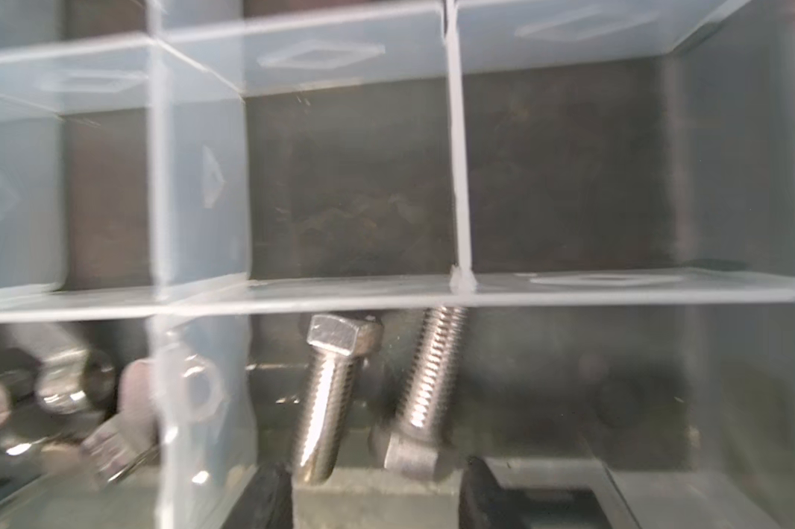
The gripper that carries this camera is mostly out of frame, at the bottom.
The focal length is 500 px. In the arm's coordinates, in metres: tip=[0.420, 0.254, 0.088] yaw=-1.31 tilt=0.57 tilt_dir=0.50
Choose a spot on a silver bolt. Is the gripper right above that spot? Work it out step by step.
Silver bolt: pixel (344, 339)
Where the gripper would land: (399, 403)
Offset right in the image ≈ -0.016 m
Offset up in the image ≈ 0.019 m
Image right, in the arm's axes = (cos(yaw), sin(yaw)) = (cos(-1.31), sin(-1.31)) = (0.258, -0.966)
Image up, in the arm's axes = (-sin(yaw), cos(yaw)) = (0.966, 0.258)
Move = offset right × image right + offset up × image up = -0.016 × (0.258, -0.966) + 0.019 × (0.966, 0.258) = (0.014, 0.020) m
Target = tip + move = (0.420, 0.254) + (0.014, 0.020) = (0.434, 0.274) m
Distance to move = √(0.014² + 0.020²) = 0.024 m
Lined up (within 0.02 m)? 0.024 ≥ 0.02, so no
